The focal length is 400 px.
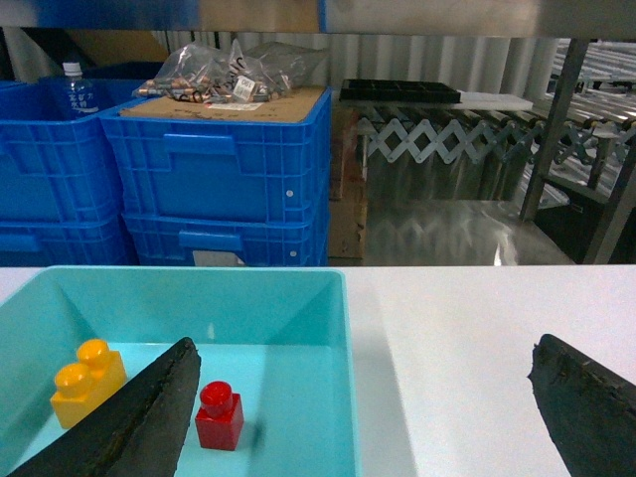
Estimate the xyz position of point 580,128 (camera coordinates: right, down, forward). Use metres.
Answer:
(0.981, -0.460, 1.509)

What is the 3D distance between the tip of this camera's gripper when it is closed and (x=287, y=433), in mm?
296

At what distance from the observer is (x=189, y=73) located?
756 millimetres

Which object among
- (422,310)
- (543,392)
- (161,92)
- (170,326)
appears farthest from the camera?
(161,92)

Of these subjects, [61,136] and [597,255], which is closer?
[61,136]

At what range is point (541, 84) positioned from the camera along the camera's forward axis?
1.993 metres

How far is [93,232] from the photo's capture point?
2.071 ft

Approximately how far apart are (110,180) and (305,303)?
0.417 meters

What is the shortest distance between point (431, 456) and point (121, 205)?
593mm

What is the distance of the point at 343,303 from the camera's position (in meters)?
0.373

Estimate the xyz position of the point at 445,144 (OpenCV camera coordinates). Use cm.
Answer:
(47.1, -40.3, 153.4)

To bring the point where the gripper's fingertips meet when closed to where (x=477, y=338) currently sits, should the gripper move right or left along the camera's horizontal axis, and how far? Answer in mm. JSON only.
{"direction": "right", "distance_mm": 179}

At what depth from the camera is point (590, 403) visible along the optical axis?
7.9cm

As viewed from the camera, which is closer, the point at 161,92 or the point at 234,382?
the point at 234,382

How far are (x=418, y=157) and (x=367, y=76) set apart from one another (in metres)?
0.736

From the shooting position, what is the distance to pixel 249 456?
0.338 metres

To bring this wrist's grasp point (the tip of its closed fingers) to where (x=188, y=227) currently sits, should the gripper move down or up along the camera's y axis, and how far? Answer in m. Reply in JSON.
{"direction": "up", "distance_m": 0.059}

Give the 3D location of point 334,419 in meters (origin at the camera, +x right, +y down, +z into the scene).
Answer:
(0.010, 0.159, 0.372)

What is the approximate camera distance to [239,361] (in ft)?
1.425

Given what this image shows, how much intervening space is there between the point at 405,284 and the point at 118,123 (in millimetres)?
482

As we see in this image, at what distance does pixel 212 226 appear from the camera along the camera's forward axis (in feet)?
2.120

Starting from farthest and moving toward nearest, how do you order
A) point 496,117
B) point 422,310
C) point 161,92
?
point 496,117, point 161,92, point 422,310

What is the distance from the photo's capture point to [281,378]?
414mm

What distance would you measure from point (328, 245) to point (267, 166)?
21.60 inches

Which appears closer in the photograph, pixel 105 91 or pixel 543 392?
pixel 543 392

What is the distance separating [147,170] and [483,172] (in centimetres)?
201.4

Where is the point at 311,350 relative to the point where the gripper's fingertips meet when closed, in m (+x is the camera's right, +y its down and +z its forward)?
(-0.022, 0.091, 0.348)
